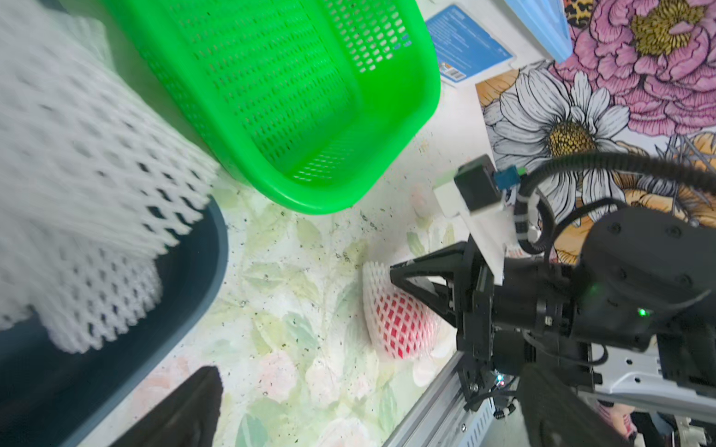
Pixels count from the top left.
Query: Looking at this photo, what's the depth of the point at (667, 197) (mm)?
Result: approximately 530 mm
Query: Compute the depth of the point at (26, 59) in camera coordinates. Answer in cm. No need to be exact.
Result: approximately 10 cm
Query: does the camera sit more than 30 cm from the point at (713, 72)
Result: yep
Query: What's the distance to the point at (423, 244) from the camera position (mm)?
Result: approximately 428 mm
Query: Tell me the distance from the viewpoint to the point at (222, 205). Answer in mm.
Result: approximately 255 mm
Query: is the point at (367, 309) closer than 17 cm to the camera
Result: nope
